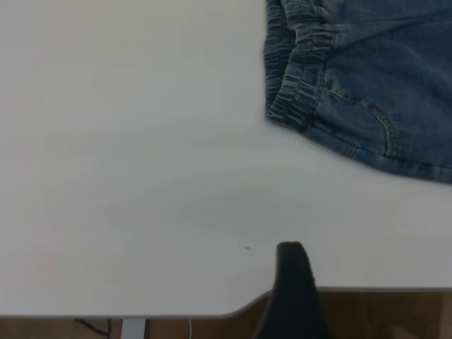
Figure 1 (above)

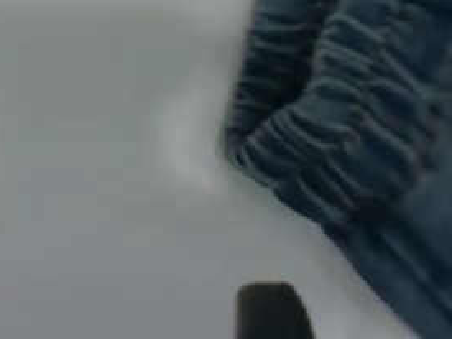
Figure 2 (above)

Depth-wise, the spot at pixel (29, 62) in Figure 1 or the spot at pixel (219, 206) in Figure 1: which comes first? The spot at pixel (219, 206) in Figure 1
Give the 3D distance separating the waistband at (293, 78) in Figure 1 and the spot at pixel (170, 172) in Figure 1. 16.3 centimeters
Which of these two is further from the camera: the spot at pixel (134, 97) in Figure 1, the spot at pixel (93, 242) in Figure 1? The spot at pixel (134, 97) in Figure 1
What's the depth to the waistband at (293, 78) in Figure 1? 45.6 centimeters
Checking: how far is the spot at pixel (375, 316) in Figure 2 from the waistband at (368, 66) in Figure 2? 7.6 centimeters
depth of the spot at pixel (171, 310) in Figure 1 37.0 centimeters
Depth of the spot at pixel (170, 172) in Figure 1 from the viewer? 43.9 centimeters
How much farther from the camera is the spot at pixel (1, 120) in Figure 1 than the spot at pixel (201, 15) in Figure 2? 18.7 centimeters
